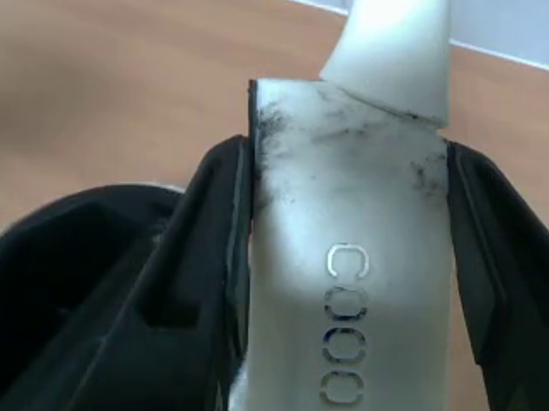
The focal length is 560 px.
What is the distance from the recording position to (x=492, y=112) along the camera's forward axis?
57.9cm

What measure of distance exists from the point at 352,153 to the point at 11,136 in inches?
24.12

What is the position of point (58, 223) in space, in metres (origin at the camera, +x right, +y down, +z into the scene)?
(-0.106, 0.008, 0.281)

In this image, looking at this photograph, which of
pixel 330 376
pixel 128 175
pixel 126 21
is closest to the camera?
pixel 330 376

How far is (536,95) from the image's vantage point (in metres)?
0.58

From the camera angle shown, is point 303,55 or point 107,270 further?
point 303,55

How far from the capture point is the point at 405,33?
0.402 ft

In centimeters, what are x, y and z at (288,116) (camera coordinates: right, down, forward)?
(0.3, -2.0, 12.4)

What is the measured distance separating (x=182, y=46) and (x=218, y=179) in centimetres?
65.0

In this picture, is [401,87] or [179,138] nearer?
[401,87]

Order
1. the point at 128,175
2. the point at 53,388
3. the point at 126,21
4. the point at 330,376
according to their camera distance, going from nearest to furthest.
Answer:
the point at 330,376 → the point at 53,388 → the point at 128,175 → the point at 126,21

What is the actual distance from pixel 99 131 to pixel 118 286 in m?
0.41

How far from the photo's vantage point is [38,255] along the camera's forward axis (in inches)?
10.83

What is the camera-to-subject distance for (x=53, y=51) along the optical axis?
74.1 cm

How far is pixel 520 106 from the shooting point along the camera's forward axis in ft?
1.90

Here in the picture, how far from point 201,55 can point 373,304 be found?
63.6 cm

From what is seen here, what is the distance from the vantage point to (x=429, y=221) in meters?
0.12

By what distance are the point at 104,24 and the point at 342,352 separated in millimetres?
755

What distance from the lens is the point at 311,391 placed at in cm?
11.9

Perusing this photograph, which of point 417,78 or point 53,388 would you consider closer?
point 417,78

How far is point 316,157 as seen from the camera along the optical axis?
4.79 inches

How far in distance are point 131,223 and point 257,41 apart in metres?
0.49

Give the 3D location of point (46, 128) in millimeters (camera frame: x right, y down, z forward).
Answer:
(-259, -89, 645)
